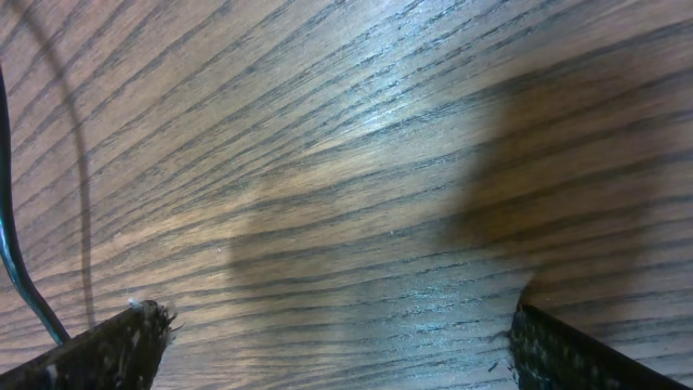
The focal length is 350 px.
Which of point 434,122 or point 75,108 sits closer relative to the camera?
point 434,122

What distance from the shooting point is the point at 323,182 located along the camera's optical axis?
10.3 centimetres

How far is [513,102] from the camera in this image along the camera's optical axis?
0.266 ft

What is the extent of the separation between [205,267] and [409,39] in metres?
0.102

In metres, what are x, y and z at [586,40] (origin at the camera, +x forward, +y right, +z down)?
(0.073, 0.051, -0.032)

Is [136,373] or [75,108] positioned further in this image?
[75,108]

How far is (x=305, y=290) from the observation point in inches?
4.59

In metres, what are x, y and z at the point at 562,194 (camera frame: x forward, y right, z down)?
(0.083, 0.052, 0.000)

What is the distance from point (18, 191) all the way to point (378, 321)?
0.162 meters

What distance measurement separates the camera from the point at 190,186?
119 mm

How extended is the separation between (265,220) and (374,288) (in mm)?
40

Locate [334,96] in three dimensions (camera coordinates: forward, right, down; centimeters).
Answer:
(9.5, -0.3, -2.6)

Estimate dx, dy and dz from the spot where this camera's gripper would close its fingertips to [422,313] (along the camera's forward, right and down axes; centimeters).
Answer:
(1.0, 2.4, 0.1)

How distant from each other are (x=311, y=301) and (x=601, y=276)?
8.2cm

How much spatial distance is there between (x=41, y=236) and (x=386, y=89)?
0.545 ft

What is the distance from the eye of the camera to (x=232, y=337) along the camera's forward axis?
13.5cm

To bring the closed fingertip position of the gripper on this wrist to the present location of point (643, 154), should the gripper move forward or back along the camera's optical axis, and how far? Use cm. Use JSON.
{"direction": "back", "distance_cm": 1.9}

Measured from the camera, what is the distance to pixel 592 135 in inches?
3.07

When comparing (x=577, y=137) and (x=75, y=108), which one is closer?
(x=577, y=137)

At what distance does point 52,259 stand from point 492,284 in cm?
18.3

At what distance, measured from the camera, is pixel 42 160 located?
0.459 feet

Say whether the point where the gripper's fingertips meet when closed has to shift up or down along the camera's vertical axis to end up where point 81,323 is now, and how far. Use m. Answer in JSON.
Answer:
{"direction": "down", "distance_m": 0.027}

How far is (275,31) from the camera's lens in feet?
0.310

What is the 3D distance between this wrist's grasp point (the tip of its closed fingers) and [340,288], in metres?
0.018

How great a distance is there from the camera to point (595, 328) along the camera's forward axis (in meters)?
0.090
